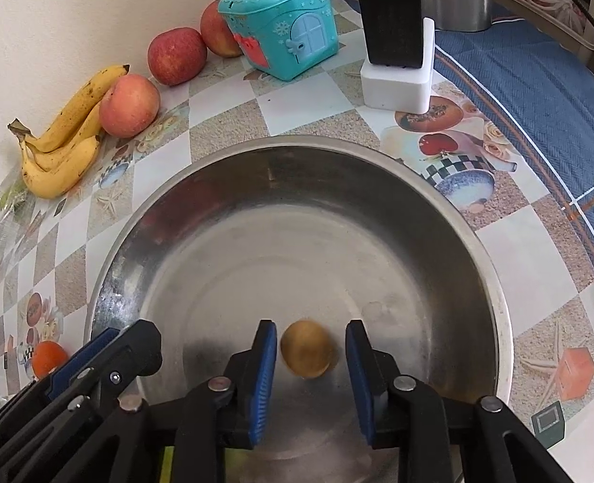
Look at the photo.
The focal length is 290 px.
### i need the depth for the surface at column 93, row 347
Report lengths in inches. A rough figure will do. Digits only.
5

### dist the surface at column 406, row 349 to the small brown fruit @ column 308, row 354 in inches? A rough figure will do. Digits only.
2

### please estimate depth for the small brown fruit @ column 308, row 354
Report lengths in inches. A rough figure will do. Digits only.
5

### The steel bowl @ column 437, row 244 or the surface at column 359, row 97: which one is farther away from the camera?
surface at column 359, row 97

### How far back from the lens is the surface at column 163, row 77 in inches? A rough figure will do. Digits only.
11

### The surface at column 156, row 176 — depth in inches? A rough figure will do. Digits only.
9

### What is the depth value of the surface at column 339, row 480 in inches? A rough figure will do. Digits only.
4

